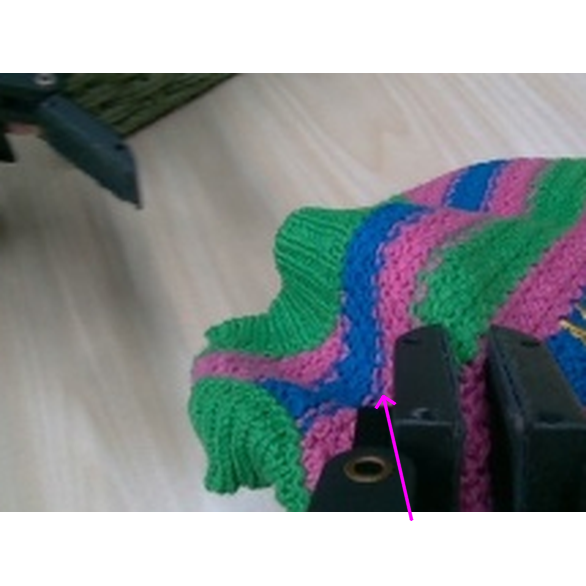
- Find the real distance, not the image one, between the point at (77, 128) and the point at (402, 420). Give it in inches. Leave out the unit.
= 7.6
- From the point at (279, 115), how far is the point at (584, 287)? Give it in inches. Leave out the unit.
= 8.9
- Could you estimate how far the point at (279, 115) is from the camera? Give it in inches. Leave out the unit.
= 12.3
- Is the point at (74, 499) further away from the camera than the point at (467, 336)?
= yes
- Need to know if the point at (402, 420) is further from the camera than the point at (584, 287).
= no
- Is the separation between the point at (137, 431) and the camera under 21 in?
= yes
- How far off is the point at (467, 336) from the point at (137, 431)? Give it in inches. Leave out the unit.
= 7.5
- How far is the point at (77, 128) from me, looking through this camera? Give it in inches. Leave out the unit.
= 8.9
